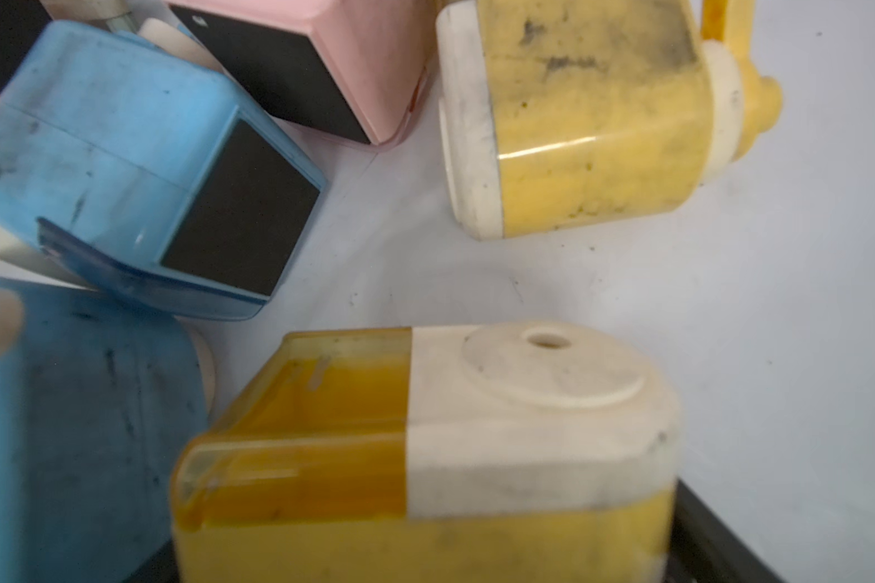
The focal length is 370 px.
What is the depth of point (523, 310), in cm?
11.6
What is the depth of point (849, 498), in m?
0.095
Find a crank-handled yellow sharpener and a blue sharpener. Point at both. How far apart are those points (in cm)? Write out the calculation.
Crank-handled yellow sharpener: pixel (586, 110), depth: about 8.2 cm
Blue sharpener: pixel (141, 168), depth: about 8.4 cm
Gap across the image: about 10.0 cm
Depth gap = 8.4 - 8.2 = 0.2 cm
Total distance = sqrt(gap across the image^2 + depth gap^2) = sqrt(10.0^2 + 0.2^2) = 10.0 cm
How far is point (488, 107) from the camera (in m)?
0.085
